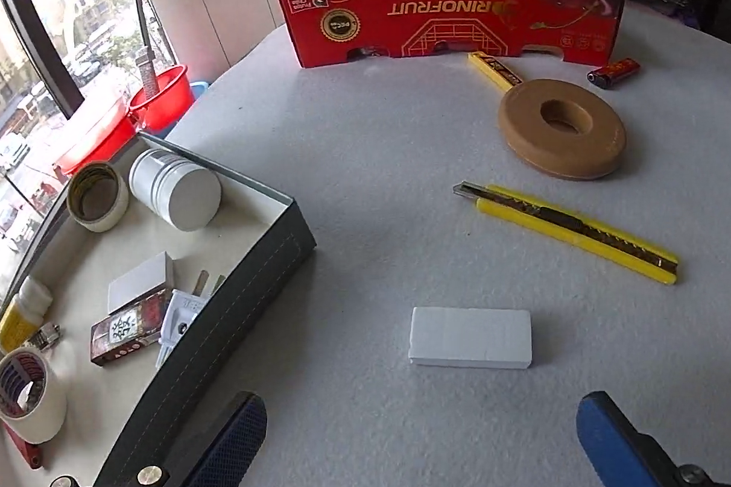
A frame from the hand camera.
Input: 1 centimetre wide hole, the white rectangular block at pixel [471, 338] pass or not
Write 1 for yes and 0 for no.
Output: 0
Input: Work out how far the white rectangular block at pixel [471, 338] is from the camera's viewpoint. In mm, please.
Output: Roughly 147 millimetres.
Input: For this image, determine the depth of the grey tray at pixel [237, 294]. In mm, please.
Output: Roughly 148 millimetres.
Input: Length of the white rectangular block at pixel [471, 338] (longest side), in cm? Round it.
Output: Roughly 5 centimetres.
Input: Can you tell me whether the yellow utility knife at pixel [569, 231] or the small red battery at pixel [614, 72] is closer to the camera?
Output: The yellow utility knife.
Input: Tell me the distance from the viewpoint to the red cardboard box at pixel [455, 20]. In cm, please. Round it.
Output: Roughly 25 centimetres.
